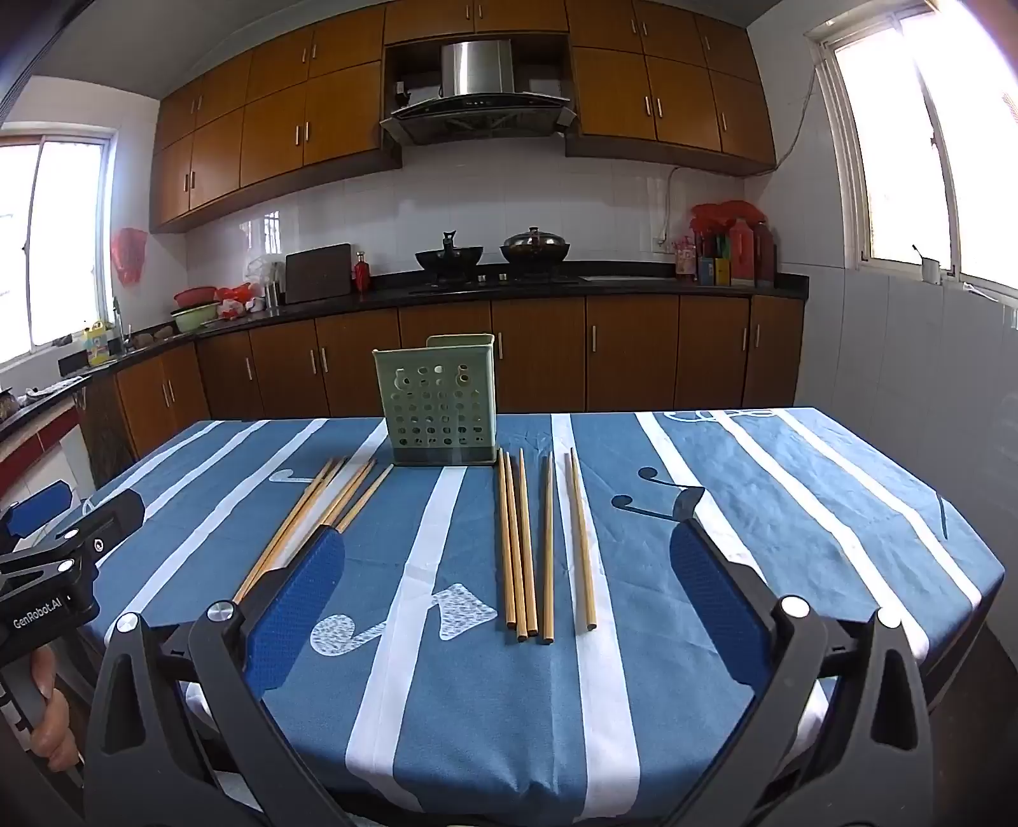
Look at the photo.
- need width of the perforated pale green plastic holder
I need it in m. Digits only.
= 0.127
- Work out whether the perforated pale green plastic holder or the striped blue cloth is the more distant one.
= perforated pale green plastic holder
